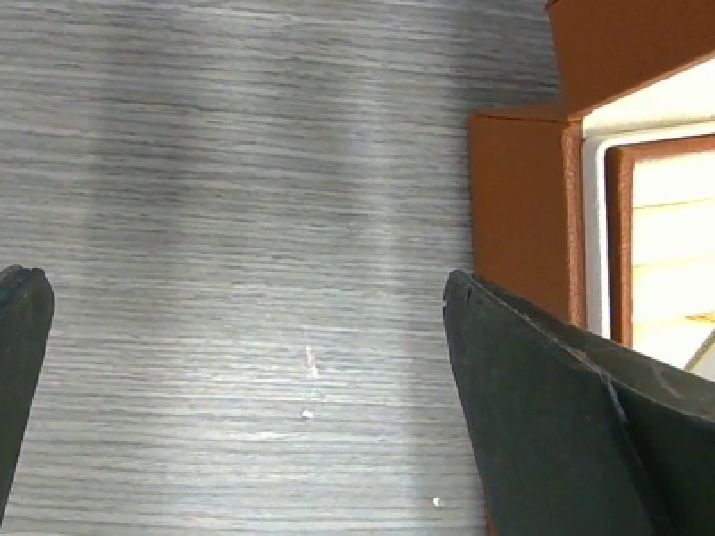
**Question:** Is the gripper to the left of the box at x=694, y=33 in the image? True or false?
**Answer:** true

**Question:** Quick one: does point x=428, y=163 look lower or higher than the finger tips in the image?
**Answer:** higher

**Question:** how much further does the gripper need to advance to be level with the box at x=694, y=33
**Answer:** 1.5 cm

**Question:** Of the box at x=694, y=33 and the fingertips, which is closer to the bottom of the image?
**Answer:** the fingertips

